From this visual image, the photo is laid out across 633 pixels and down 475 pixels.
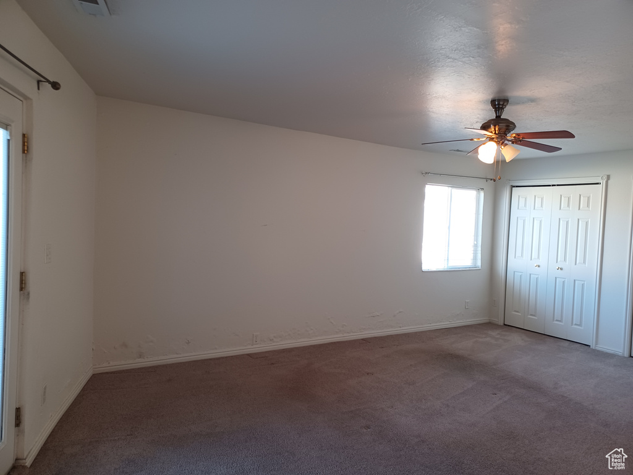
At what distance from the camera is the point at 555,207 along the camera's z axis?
531cm

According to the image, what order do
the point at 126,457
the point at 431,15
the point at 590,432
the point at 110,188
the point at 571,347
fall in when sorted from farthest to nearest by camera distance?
the point at 571,347, the point at 110,188, the point at 590,432, the point at 126,457, the point at 431,15

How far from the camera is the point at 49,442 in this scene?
241 cm

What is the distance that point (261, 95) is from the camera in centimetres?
315

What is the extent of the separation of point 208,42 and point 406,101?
1.67 m

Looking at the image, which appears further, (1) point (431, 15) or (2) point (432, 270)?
(2) point (432, 270)

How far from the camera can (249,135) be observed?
13.3 ft

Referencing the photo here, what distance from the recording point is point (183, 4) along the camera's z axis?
1.86m

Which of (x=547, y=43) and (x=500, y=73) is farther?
(x=500, y=73)

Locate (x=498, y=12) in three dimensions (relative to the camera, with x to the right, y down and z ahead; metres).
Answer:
(0.85, -1.05, 1.80)

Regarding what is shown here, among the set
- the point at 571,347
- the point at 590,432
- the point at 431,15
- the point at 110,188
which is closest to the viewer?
the point at 431,15

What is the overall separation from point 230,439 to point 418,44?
2688 millimetres

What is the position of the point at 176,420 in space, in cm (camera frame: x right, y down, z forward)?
(-99, 130, 275)

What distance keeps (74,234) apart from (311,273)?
7.98 feet

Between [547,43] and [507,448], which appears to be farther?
[507,448]

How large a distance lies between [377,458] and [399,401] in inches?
33.7

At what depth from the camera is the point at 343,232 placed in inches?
187

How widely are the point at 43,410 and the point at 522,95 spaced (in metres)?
3.95

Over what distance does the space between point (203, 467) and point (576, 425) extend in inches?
106

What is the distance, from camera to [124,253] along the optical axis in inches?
140

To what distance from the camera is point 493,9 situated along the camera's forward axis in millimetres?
1783

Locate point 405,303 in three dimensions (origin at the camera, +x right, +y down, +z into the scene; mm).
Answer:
(1207, 896, 5273)

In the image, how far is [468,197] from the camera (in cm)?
581
